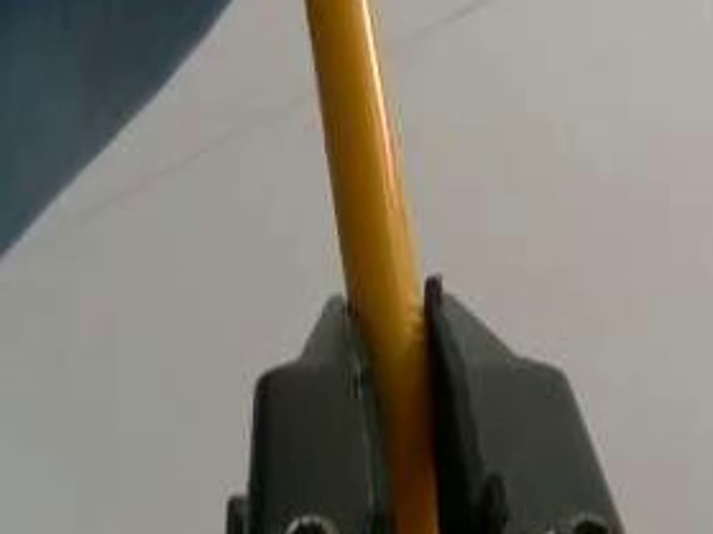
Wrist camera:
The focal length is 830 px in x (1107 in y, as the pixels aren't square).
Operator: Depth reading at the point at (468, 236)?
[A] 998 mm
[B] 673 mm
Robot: [B]
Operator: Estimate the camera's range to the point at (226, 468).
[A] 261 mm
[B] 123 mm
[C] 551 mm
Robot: [C]
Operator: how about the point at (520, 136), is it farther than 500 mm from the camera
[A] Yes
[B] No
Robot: [A]
